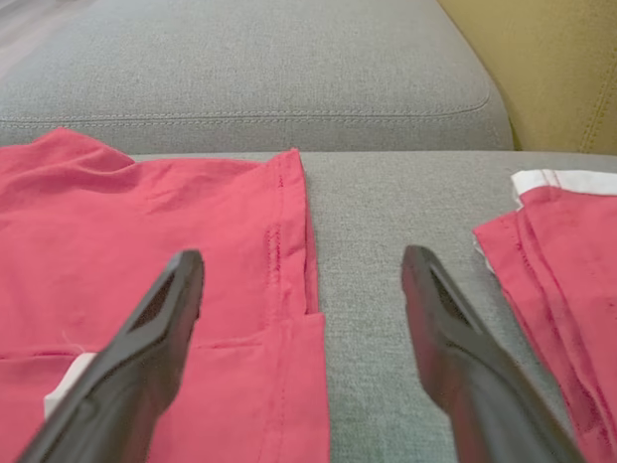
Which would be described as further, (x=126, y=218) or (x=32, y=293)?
(x=126, y=218)

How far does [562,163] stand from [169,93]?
33.6cm

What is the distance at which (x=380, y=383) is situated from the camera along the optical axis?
0.172m

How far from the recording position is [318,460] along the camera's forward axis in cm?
13.7

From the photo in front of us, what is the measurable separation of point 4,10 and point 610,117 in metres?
2.386

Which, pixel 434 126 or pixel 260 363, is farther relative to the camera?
pixel 434 126

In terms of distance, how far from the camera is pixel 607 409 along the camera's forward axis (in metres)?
0.140

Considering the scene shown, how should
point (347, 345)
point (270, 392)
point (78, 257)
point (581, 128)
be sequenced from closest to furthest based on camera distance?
1. point (270, 392)
2. point (347, 345)
3. point (78, 257)
4. point (581, 128)

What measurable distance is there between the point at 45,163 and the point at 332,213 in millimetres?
160

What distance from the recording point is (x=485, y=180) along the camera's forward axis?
0.967 feet

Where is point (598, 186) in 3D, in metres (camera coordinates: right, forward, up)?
(0.120, 0.205, 0.019)

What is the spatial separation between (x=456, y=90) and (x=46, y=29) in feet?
5.990

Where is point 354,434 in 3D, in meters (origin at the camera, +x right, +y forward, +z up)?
(0.014, 0.157, -0.065)

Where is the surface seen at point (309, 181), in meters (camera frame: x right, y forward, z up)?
(0.000, 0.286, 0.029)

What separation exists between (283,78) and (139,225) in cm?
27.5

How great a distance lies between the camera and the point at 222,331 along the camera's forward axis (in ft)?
0.602

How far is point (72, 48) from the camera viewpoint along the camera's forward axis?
0.525 meters

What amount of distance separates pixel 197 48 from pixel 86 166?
28.6 centimetres

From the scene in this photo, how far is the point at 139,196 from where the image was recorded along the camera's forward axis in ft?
0.837

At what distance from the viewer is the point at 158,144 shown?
0.444 meters

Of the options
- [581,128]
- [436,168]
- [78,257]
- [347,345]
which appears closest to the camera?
[347,345]

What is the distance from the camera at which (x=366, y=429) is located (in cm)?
15.8
